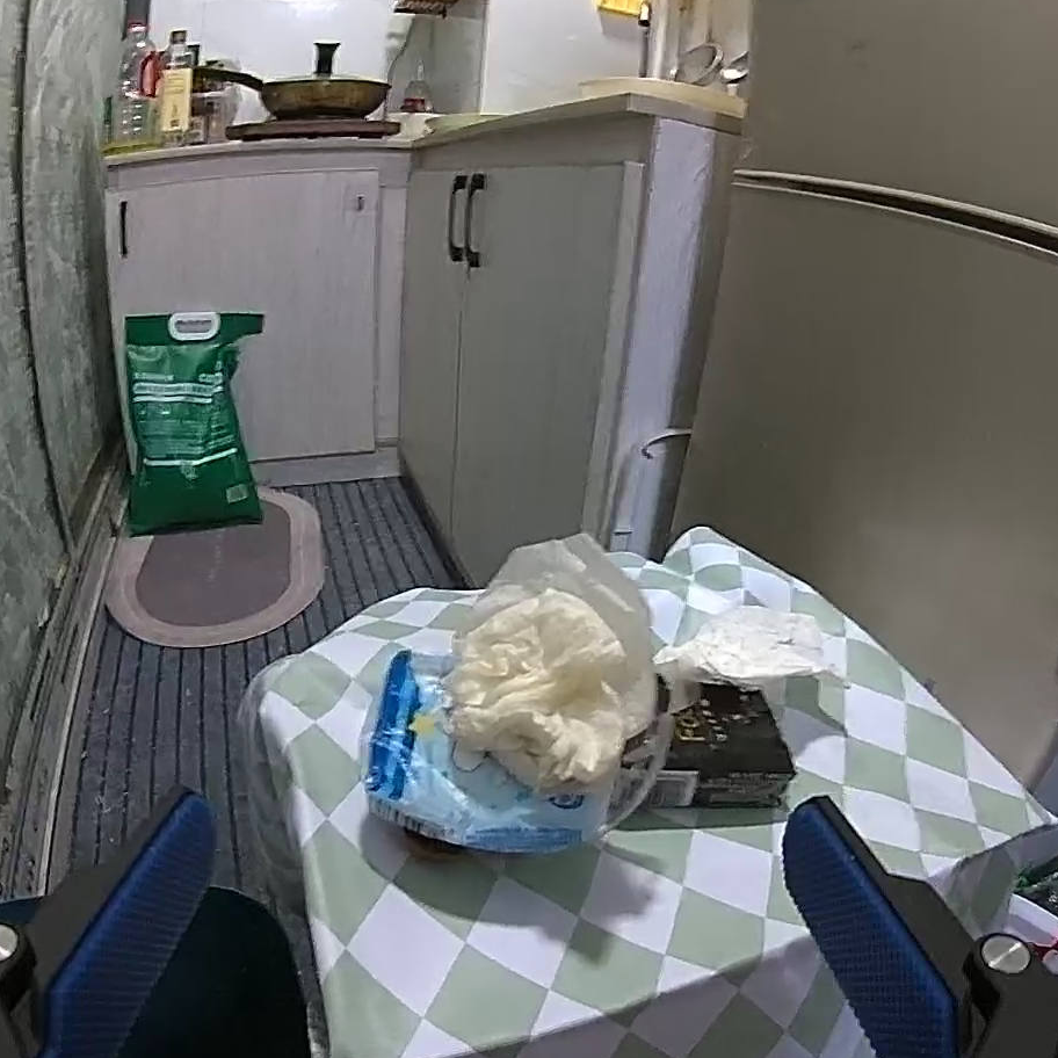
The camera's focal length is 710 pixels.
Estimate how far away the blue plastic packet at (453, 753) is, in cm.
22.5
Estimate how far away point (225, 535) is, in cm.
128.5
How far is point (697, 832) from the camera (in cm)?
23.8
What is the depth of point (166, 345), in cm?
119.5
